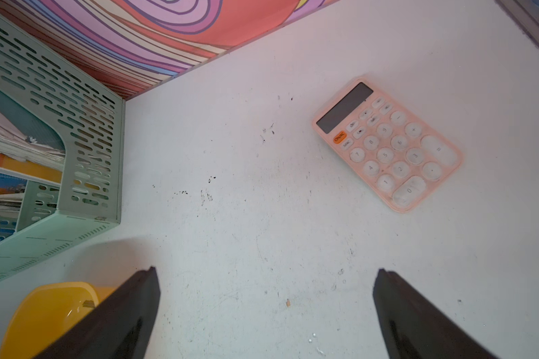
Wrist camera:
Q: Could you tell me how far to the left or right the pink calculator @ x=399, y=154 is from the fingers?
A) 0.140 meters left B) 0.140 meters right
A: B
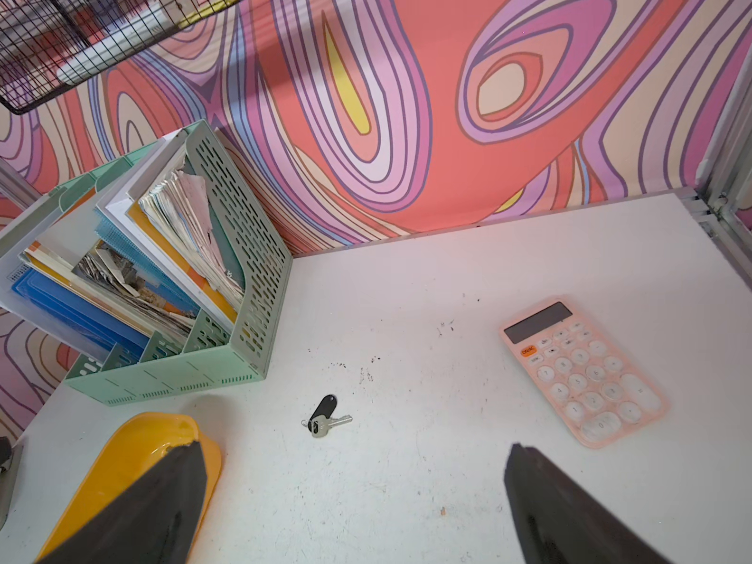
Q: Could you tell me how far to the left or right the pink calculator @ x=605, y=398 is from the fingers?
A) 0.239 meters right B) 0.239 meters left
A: A
